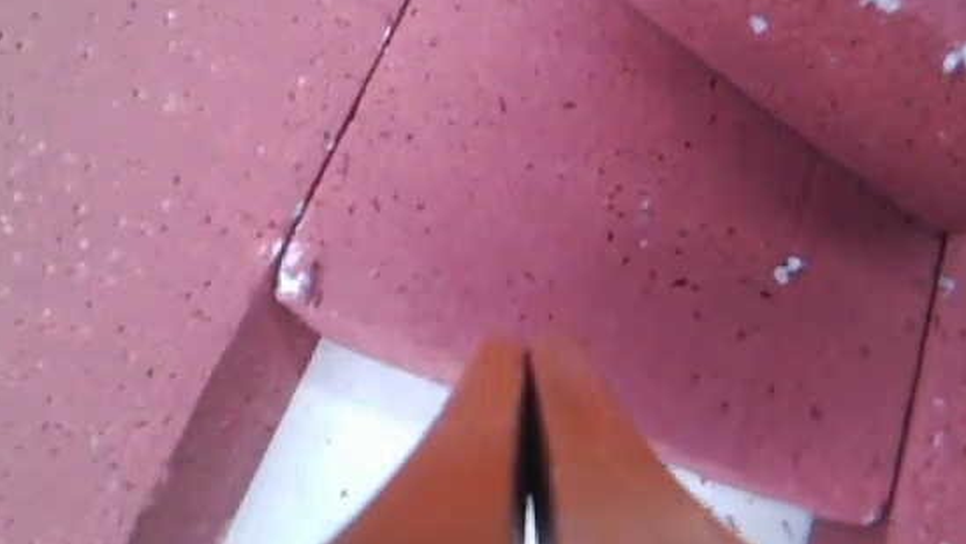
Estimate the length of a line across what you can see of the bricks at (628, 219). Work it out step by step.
Physical span: about 11.8 cm
Edges: (369, 90), (913, 362)
Span in pixels = sqrt((913 - 369)^2 + (362 - 90)^2) = 608 px
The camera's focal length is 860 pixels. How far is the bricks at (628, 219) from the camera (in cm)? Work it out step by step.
Distance = focal length * physical span / span in pixels = 860 * 11.8 / 608 = 16.7 cm
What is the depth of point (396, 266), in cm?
16.8
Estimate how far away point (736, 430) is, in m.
0.159
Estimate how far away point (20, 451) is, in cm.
15.7
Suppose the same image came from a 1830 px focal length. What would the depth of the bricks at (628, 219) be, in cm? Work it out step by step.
Distance = focal length * physical span / span in pixels = 1830 * 11.8 / 608 = 35.5 cm
